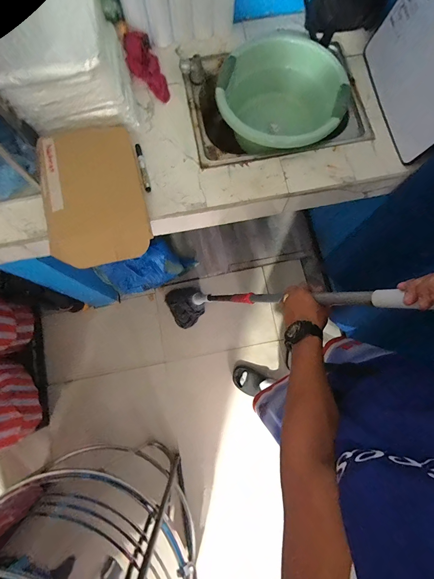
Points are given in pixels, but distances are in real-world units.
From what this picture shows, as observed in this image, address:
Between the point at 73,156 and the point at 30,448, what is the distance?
4.631ft

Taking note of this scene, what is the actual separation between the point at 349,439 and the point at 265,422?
46.8 cm

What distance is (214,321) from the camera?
145.5 centimetres

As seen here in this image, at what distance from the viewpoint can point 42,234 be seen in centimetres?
71.6

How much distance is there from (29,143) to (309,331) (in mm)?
773

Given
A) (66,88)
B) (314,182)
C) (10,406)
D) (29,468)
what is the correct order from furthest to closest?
(29,468) > (10,406) > (314,182) > (66,88)

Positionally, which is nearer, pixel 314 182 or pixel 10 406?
pixel 314 182

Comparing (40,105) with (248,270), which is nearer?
(40,105)

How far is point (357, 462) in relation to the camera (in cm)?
26.8

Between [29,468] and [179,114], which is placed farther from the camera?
[29,468]

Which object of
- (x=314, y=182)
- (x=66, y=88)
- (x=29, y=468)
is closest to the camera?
(x=66, y=88)

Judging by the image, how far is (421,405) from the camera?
34.7cm

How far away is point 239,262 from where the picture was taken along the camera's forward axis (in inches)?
61.02

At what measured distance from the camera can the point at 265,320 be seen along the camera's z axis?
1.416 meters

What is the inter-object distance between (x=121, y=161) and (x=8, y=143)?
24.4 cm

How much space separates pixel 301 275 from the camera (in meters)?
1.539

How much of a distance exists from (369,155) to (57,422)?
1609mm

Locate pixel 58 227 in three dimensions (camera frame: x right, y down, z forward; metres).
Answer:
(-0.336, -0.131, 0.600)

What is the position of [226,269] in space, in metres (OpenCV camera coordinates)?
(0.049, -0.110, 1.539)

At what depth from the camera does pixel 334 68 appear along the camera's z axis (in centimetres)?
77.4

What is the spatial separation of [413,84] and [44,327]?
1658mm

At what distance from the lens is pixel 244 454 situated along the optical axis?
4.495 feet

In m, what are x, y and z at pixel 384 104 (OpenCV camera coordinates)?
(0.470, -0.520, 0.794)
